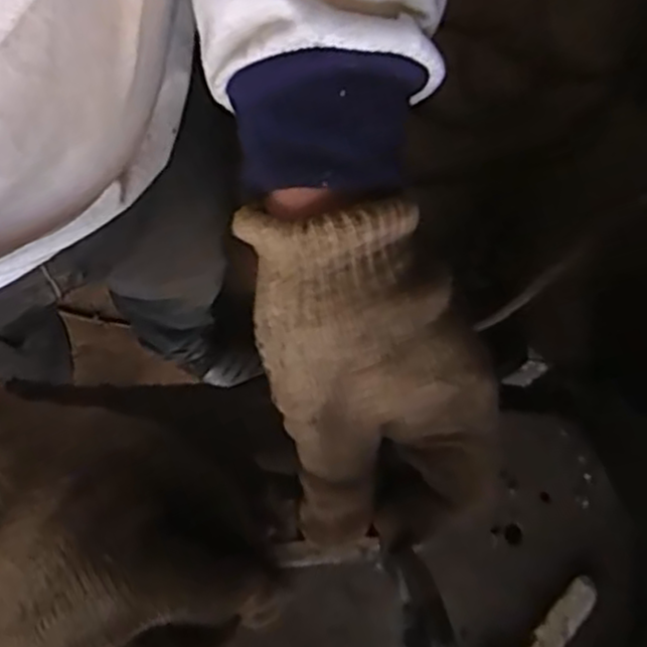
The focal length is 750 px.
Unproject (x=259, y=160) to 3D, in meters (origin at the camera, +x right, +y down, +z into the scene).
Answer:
(-0.024, -0.060, 0.275)

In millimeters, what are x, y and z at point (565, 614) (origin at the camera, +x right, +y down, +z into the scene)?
(98, 118, 306)

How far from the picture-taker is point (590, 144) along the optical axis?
135.6 cm

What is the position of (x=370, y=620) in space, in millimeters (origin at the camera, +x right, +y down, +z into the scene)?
(19, 121, 306)

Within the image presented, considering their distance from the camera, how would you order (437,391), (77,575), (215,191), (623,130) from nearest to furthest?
(77,575)
(437,391)
(215,191)
(623,130)

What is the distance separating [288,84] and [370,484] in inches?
5.84

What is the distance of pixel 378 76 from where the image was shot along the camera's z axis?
25.6 cm

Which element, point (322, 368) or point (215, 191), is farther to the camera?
point (215, 191)

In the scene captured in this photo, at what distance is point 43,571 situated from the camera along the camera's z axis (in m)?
0.23

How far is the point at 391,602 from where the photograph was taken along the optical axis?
0.30m

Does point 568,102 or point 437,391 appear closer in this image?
point 437,391

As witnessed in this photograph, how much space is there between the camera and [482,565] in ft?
1.04

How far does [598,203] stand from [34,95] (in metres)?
1.25

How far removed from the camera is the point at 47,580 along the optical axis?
0.23m

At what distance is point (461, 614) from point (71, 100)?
251 mm

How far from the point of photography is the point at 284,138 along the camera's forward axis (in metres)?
0.26

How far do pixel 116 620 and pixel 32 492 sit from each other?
0.05m

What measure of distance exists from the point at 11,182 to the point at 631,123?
1.24 meters

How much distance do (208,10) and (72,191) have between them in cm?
9.6

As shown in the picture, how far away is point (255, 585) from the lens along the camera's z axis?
10.95 inches

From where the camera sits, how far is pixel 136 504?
0.25 metres

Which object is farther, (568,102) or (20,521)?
(568,102)

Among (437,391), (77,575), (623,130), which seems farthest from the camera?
(623,130)
